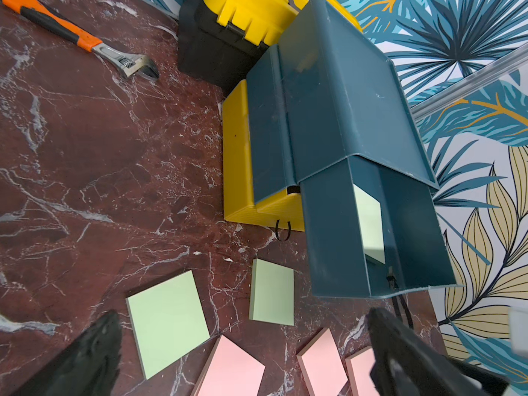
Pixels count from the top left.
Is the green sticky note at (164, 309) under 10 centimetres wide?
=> yes
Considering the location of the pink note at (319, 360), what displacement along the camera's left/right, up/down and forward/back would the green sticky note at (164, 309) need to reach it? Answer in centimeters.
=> right: 20.6 centimetres; down: 12.3 centimetres; forward: 10.0 centimetres
